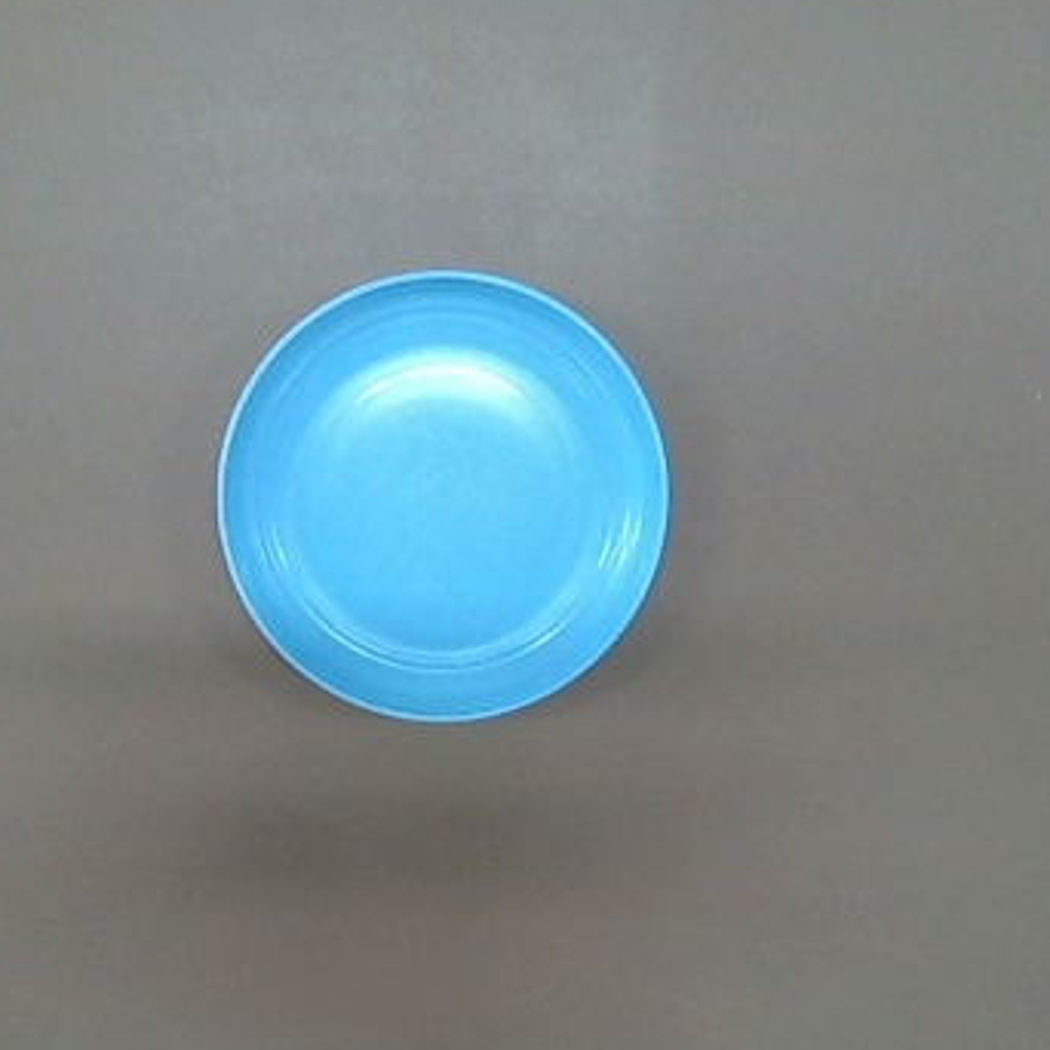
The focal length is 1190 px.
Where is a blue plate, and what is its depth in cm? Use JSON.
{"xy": [446, 468], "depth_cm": 53.3}
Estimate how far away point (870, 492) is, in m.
0.541
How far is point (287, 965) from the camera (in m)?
0.595
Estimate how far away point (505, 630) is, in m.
0.548
